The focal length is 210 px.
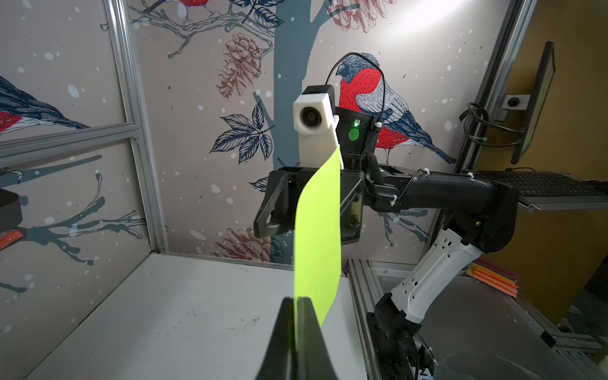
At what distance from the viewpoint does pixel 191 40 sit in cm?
58.3

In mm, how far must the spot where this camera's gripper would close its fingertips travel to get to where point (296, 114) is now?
160

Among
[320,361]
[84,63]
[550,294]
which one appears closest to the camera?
[320,361]

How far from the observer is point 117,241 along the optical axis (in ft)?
2.208

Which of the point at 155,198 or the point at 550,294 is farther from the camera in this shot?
the point at 550,294

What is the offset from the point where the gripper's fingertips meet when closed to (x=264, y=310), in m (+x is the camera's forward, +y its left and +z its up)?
(0.509, 0.102, -0.280)

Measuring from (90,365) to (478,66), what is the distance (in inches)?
45.43

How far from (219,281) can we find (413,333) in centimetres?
54.6

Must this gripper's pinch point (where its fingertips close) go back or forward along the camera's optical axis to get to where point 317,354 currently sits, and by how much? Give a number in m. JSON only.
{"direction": "back", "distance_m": 0.032}

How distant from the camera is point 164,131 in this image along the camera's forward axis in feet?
2.221

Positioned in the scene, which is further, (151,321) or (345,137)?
(151,321)

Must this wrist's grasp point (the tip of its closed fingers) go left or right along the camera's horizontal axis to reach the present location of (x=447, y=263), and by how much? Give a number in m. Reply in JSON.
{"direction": "right", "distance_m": 0.292}

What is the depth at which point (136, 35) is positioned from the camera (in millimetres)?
586

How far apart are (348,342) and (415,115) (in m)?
0.619

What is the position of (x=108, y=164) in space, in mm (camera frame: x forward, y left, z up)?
(619, 557, 57)

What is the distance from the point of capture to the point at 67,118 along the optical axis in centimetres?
49.3

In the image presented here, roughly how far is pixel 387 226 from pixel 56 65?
97.8 cm

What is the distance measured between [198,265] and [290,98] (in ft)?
1.964

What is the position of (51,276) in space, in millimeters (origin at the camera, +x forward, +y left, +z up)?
(498, 582, -199)

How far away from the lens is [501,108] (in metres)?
0.586

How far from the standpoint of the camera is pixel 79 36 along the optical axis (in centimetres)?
49.1

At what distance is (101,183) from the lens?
1.985 feet

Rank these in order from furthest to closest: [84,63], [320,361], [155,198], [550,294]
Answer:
[550,294]
[155,198]
[84,63]
[320,361]

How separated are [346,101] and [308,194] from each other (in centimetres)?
59.6

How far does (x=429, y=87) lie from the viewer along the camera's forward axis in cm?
60.7

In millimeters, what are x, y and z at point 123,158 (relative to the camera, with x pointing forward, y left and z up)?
(665, 549, 80)

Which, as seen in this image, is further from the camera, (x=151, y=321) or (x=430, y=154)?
(x=430, y=154)
